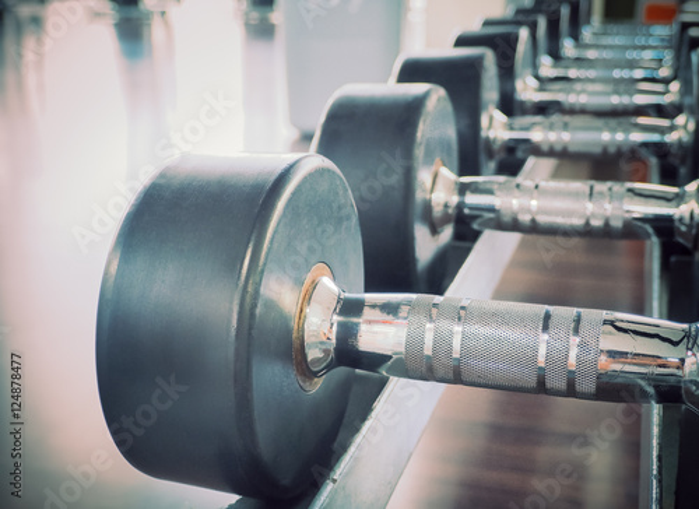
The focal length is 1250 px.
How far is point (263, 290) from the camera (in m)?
0.51
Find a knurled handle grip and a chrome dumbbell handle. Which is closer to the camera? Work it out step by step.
Knurled handle grip: at (503, 346), depth ≈ 55.6 cm
Chrome dumbbell handle: at (568, 206), depth ≈ 72.5 cm
Comparison: 55.6 < 72.5
Closer: knurled handle grip
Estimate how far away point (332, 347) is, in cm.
56.3
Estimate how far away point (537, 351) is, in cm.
55.2
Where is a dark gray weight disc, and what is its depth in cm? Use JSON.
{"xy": [222, 320], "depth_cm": 50.6}
